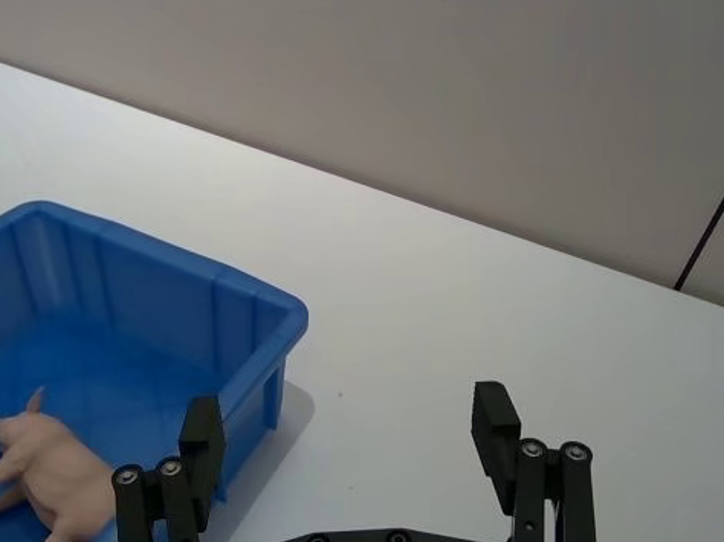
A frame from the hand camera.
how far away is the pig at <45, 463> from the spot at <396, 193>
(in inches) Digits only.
14.8
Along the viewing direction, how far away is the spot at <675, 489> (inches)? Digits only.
12.7
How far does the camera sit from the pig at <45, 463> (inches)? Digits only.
9.5
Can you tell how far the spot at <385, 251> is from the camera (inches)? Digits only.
17.6
